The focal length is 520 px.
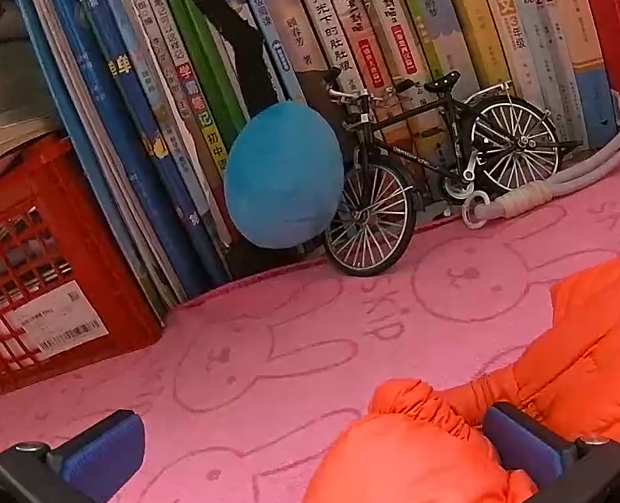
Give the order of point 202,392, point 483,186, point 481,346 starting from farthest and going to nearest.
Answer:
point 483,186
point 202,392
point 481,346

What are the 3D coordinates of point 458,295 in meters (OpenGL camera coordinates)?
(0.068, -0.020, -0.231)

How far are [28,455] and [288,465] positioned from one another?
0.11 meters

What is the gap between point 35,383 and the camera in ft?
1.02

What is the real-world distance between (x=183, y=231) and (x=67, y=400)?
0.12m

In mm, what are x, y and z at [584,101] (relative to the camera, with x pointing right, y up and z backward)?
(179, 102, -300)

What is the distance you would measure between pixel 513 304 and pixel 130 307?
0.21 meters

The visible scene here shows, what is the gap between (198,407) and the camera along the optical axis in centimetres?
22.9

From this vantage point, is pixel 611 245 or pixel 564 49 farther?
pixel 564 49

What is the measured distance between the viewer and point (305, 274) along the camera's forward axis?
0.30 m

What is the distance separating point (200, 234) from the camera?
30.0 cm

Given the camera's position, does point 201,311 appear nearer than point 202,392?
No

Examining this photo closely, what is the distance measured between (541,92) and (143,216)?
0.852 ft

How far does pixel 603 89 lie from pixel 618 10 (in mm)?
58

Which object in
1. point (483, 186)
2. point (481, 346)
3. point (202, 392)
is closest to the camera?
point (481, 346)

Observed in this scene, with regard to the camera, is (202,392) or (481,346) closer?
(481,346)

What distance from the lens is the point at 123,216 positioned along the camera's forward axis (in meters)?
0.29

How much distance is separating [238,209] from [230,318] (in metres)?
0.06

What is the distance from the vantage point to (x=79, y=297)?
0.29 m

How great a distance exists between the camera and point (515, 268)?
233 mm

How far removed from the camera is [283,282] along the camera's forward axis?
0.973ft

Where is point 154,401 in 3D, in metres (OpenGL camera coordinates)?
(-0.078, -0.074, -0.245)

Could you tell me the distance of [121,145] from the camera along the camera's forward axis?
0.28m
